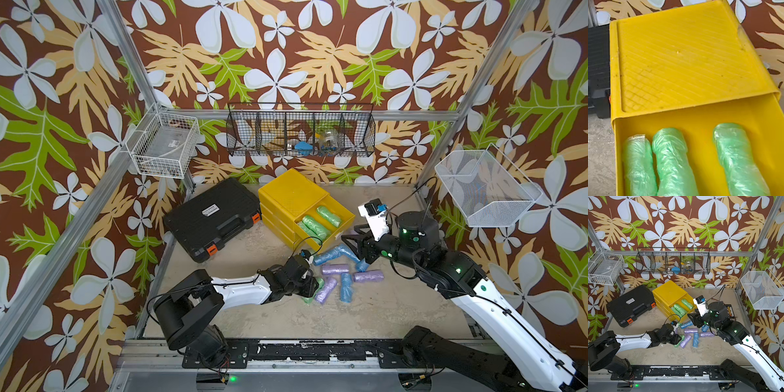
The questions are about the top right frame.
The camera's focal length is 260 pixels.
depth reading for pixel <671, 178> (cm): 27.5
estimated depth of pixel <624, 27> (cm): 41.5
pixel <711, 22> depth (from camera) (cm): 41.5
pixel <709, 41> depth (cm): 38.5
